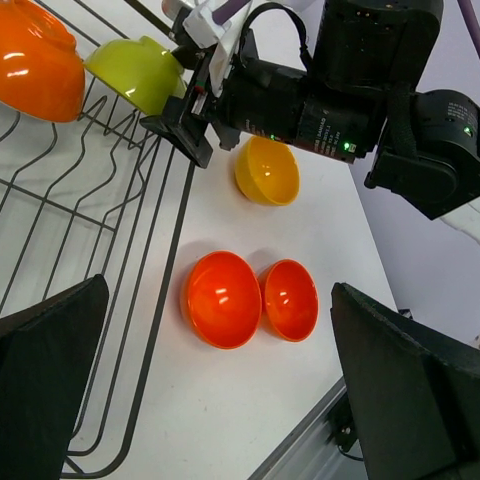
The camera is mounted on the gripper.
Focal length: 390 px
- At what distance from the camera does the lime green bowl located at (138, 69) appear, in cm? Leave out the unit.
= 34.7
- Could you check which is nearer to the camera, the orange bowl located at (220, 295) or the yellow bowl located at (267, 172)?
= orange bowl
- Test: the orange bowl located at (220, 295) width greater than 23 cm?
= no
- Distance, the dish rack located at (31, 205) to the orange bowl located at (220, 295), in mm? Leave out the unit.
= 237
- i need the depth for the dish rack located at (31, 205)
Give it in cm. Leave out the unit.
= 37.9
